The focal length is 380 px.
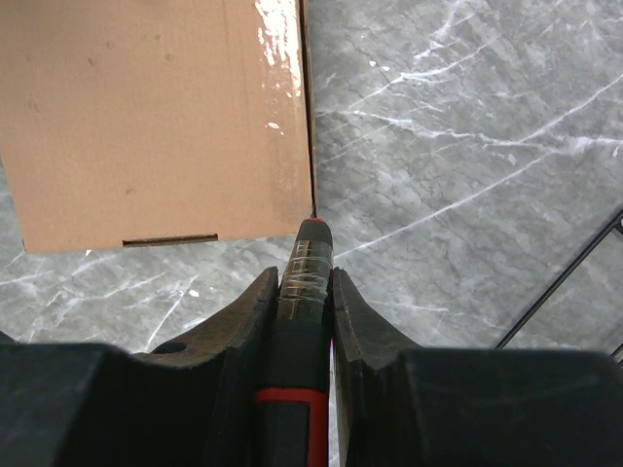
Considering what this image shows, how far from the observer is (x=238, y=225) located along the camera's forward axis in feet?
0.779

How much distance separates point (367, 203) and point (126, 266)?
200 millimetres

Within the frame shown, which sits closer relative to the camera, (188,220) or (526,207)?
(188,220)

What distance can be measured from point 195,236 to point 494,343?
27.4 centimetres

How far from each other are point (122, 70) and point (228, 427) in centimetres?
21.3

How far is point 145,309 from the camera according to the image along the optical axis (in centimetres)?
31.8

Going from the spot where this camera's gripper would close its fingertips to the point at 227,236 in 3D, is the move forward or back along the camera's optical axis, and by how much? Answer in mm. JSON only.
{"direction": "forward", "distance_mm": 90}

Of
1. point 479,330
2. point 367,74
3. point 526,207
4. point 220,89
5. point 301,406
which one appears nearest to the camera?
point 301,406

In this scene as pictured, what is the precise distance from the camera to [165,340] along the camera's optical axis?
0.325m

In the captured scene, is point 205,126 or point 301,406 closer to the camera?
point 301,406

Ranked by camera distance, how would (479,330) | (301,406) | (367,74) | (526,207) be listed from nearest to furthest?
(301,406)
(367,74)
(526,207)
(479,330)

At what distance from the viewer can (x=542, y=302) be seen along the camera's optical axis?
330mm

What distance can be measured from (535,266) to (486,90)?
5.98 inches

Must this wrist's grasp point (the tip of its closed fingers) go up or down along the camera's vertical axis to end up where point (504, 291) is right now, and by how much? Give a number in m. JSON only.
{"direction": "down", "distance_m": 0.033}

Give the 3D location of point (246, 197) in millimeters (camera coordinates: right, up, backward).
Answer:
(-44, 20, -234)

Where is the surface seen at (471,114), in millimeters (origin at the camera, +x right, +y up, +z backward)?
(116, 89, -290)

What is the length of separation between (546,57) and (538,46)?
1.1 centimetres

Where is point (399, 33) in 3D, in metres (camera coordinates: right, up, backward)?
(0.058, 0.142, -0.273)

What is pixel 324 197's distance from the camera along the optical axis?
30.0 centimetres

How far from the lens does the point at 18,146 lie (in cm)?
21.9

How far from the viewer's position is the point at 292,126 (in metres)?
0.225

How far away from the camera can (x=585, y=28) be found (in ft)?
0.911

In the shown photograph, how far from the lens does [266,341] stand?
10.6 cm

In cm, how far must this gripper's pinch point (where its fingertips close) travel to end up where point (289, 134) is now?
10.8

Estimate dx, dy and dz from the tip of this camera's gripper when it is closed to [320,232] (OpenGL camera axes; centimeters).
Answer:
(0.6, 1.8, -2.5)

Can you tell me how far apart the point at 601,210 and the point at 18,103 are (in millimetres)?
418

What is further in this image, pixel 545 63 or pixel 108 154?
pixel 545 63
